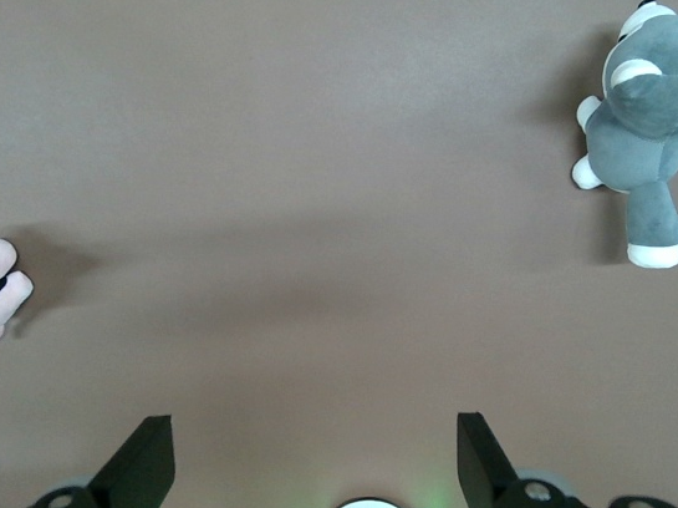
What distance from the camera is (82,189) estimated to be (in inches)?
25.47

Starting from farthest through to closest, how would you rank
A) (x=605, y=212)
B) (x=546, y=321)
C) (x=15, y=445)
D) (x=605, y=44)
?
(x=15, y=445) > (x=546, y=321) > (x=605, y=212) > (x=605, y=44)

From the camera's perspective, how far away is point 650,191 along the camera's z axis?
52.4cm

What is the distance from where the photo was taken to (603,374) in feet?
2.179

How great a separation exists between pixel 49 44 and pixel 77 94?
0.222ft

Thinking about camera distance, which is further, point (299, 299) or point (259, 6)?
point (299, 299)

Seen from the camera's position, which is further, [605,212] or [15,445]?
[15,445]

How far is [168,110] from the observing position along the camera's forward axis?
2.022 feet

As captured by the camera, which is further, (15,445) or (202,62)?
(15,445)

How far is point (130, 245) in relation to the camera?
0.662m

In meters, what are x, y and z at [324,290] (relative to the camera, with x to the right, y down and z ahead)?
(-0.020, 0.050, 0.661)

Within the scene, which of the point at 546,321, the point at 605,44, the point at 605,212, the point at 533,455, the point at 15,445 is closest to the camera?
the point at 605,44

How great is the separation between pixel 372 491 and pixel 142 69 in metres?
0.676

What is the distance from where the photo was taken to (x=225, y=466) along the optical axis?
0.736m

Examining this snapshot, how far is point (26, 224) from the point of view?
2.175 ft

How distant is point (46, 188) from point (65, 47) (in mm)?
184

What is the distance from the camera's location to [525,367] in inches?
26.33

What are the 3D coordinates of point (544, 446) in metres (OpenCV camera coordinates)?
(0.299, 0.280, 0.695)

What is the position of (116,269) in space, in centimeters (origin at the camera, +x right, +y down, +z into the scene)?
(-30.9, 2.1, 67.1)

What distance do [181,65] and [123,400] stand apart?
48.4 centimetres

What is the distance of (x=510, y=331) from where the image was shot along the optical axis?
65.8 cm

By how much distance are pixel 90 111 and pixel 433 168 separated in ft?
1.477

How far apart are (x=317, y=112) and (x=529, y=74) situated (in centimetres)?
26.5
